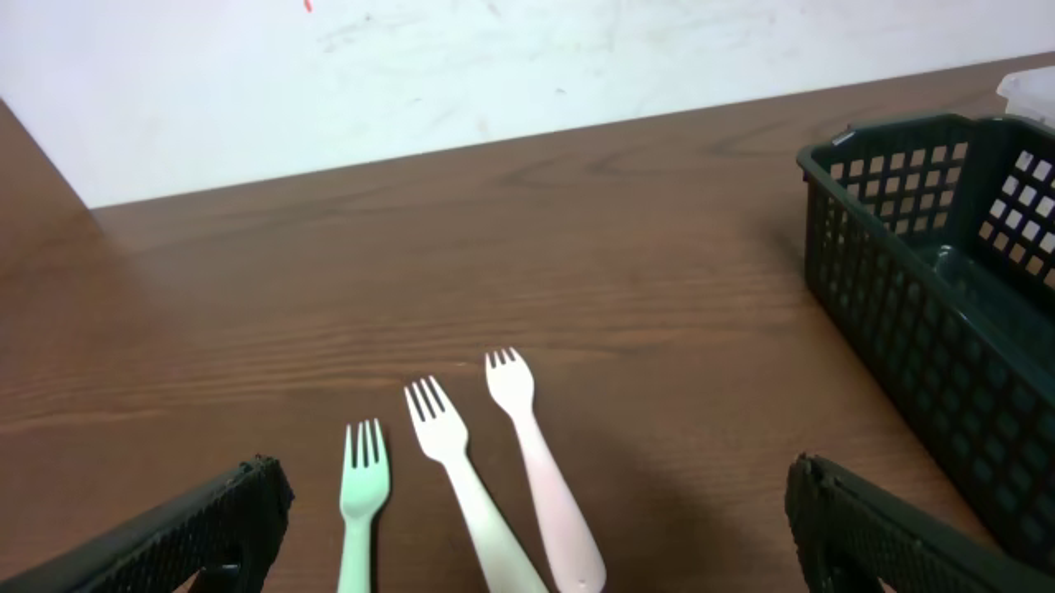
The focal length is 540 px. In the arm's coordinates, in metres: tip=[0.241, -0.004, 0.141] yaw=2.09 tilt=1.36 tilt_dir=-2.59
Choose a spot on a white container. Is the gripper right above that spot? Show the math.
White container: pixel (1027, 88)
Spot straight below the gripper: below the image
Gap right in the image ≈ 0.305 m
Gap up in the image ≈ 0.291 m
Image right, in the arm's axes = (cos(yaw), sin(yaw)) = (cos(2.09), sin(2.09)) = (-0.496, 0.868)
Image up, in the arm's axes = (-sin(yaw), cos(yaw)) = (-0.868, -0.496)
Move = gap right × image right + gap up × image up = 0.305 × (-0.496, 0.868) + 0.291 × (-0.868, -0.496) = (-0.404, 0.120) m
New position = tip + move = (0.241, -0.004) + (-0.404, 0.120) = (-0.163, 0.116) m
Distance to move = √((-0.404)² + 0.120²) = 0.421 m
Lined up (within 0.02 m)? 0.421 ≥ 0.02, so no
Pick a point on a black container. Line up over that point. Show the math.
Black container: pixel (932, 191)
Spot straight below the gripper: below the image
Gap right in the image ≈ 0.232 m
Gap up in the image ≈ 0.241 m
Image right, in the arm's axes = (cos(yaw), sin(yaw)) = (cos(2.09), sin(2.09)) = (-0.496, 0.868)
Image up, in the arm's axes = (-sin(yaw), cos(yaw)) = (-0.868, -0.496)
Move = gap right × image right + gap up × image up = 0.232 × (-0.496, 0.868) + 0.241 × (-0.868, -0.496) = (-0.324, 0.082) m
New position = tip + move = (0.241, -0.004) + (-0.324, 0.082) = (-0.083, 0.078) m
Distance to move = √((-0.324)² + 0.082²) = 0.334 m
Lined up to begin with (within 0.02 m)? 0.334 ≥ 0.02, so no
